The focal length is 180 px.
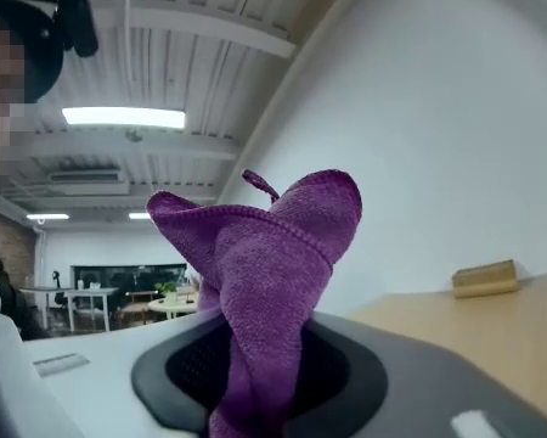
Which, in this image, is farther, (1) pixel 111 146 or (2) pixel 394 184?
(1) pixel 111 146

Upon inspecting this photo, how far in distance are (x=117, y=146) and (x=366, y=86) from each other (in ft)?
9.251

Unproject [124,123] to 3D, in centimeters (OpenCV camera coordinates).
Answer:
(-136.5, -88.8, 130.0)

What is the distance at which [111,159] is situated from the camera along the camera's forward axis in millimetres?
2340

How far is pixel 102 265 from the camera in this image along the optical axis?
10.892ft

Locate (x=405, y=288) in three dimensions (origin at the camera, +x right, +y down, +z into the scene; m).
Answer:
(0.636, 0.334, 0.754)

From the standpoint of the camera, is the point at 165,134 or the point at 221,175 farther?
the point at 221,175

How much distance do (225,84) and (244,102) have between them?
348 mm

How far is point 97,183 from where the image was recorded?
7.911 feet

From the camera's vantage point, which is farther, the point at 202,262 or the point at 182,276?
the point at 182,276

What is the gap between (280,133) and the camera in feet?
5.720

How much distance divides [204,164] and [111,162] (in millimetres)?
1644

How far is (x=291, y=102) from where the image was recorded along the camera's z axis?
1542 millimetres

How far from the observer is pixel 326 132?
47.64 inches

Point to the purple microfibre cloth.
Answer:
(261, 267)

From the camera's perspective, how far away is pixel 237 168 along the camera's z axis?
9.023ft

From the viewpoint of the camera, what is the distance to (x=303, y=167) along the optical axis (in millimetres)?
1469

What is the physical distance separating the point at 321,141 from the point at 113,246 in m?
4.935
